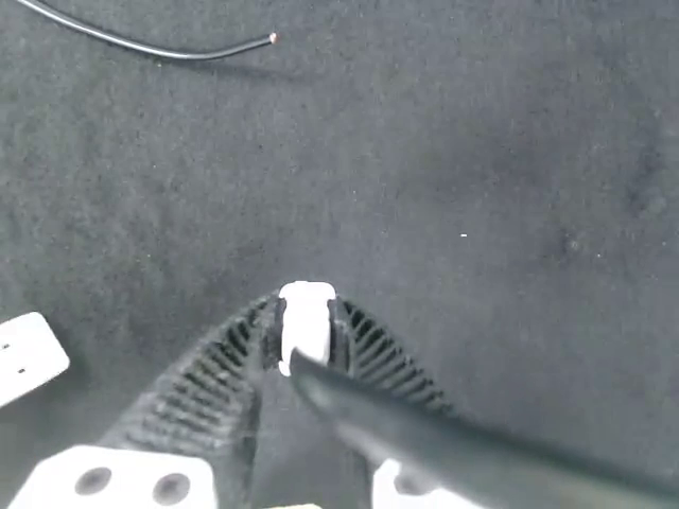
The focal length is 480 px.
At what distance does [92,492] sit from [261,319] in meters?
0.051

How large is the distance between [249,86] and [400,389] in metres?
0.156

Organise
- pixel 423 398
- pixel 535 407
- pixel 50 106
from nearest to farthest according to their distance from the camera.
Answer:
1. pixel 423 398
2. pixel 50 106
3. pixel 535 407

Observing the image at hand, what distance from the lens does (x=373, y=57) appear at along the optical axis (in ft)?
0.690

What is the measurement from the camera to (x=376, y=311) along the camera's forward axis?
219 millimetres

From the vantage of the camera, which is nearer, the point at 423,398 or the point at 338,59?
the point at 423,398

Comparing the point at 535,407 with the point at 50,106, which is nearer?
the point at 50,106

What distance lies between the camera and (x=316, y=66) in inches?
8.25

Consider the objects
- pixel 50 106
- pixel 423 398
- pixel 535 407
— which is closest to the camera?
pixel 423 398

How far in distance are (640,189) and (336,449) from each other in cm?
18.4

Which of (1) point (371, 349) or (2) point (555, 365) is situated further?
(2) point (555, 365)

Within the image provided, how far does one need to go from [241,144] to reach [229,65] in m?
0.034

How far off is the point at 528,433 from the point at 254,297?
14.3cm

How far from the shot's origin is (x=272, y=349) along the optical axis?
0.111m

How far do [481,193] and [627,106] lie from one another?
76mm

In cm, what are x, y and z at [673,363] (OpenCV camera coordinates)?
(16.1, 5.5, 22.8)

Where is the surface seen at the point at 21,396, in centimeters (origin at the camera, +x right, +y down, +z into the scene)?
(-13.9, 6.6, 21.4)

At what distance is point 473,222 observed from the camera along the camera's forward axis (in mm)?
218

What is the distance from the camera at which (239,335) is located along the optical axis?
10.9cm

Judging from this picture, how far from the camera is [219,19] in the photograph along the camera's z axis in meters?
0.207

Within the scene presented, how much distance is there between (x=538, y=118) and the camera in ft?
0.708

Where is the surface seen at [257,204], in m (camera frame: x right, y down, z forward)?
(-0.034, -0.019, 0.213)

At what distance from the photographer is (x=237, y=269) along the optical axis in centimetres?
21.5
